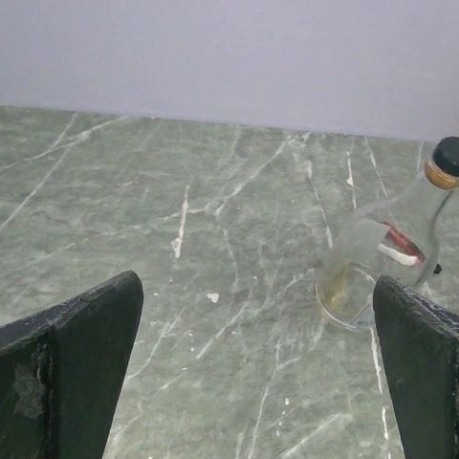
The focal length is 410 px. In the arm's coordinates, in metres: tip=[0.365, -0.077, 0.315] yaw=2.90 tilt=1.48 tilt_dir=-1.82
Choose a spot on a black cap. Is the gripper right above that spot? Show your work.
Black cap: pixel (453, 154)
Where the gripper would land: (221, 422)
Gap right in the image ≈ 0.130 m
Gap up in the image ≈ 0.126 m
Image right, in the arm's axes = (cos(yaw), sin(yaw)) = (cos(2.90), sin(2.90)) = (-0.971, 0.239)
Image up, in the arm's axes = (-sin(yaw), cos(yaw)) = (-0.239, -0.971)
Move = gap right · image right + gap up · image up = 0.130 · (-0.971, 0.239) + 0.126 · (-0.239, -0.971) = (-0.156, -0.091) m
New position = tip + move = (0.365, -0.077) + (-0.156, -0.091) = (0.209, -0.168) m
Length of the move = √((-0.156)² + (-0.091)²) = 0.181 m
Lined up (within 0.02 m)? 0.181 ≥ 0.02, so no
